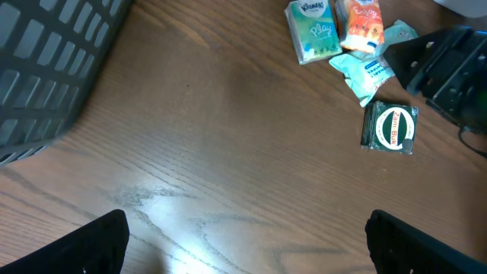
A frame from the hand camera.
[request] Compared with the green Kleenex pack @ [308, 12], is the dark green packet down or up in the picture?
[reply] Down.
[request] Horizontal direction for moving the dark green packet to the green Kleenex pack? (left/right)
[reply] Left.
[request] Does the dark green packet measure more than 10 centimeters in width?
[reply] No.
